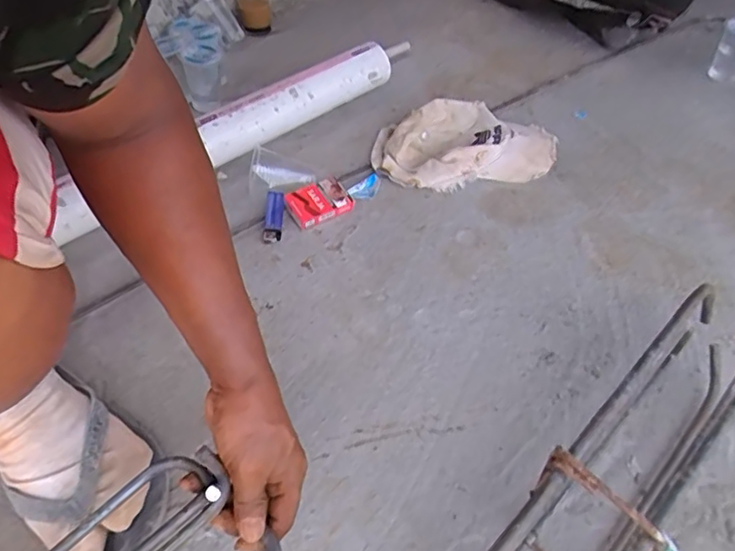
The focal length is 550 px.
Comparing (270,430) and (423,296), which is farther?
(423,296)

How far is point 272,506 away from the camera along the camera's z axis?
0.43 meters

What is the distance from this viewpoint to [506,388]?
2.032ft

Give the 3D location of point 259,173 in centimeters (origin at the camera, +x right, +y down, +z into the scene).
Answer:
(-16.0, -15.0, 81.8)

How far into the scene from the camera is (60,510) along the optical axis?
484 millimetres

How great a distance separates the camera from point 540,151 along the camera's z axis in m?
0.92

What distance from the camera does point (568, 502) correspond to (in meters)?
0.53

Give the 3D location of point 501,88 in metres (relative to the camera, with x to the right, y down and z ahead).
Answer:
(0.267, -0.374, 1.105)

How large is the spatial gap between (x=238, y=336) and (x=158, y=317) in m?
0.32

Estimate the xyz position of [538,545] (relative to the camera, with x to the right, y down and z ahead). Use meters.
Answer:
(0.157, 0.248, 0.507)

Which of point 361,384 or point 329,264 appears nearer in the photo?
point 361,384

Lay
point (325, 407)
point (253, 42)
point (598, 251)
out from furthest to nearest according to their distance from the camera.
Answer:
point (253, 42) > point (598, 251) > point (325, 407)

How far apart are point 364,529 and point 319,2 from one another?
1.35 m

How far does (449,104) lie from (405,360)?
0.53m

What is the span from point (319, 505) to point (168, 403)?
0.21 meters

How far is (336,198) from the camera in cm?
81.4

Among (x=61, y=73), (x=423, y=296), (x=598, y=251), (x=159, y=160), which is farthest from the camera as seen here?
(x=598, y=251)

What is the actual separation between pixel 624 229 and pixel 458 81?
523 millimetres

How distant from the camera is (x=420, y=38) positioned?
135.3 cm

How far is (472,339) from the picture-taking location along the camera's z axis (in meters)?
0.67

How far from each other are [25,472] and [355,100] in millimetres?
774

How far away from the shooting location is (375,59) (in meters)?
1.03

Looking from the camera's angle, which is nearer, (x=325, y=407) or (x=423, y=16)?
(x=325, y=407)
